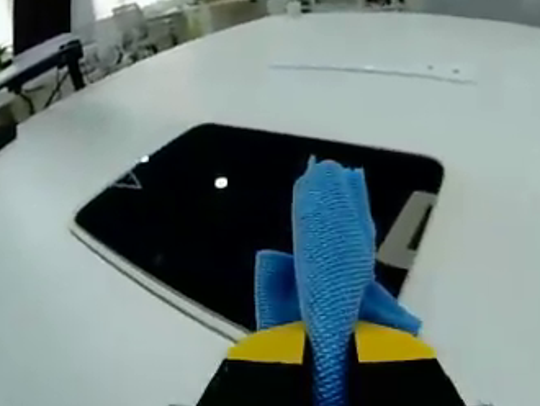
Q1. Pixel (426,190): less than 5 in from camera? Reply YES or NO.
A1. NO

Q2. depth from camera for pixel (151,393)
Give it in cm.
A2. I'd say 12.6 cm.

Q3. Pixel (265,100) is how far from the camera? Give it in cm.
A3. Depth: 36.8 cm.

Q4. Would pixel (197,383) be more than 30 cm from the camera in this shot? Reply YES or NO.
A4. NO

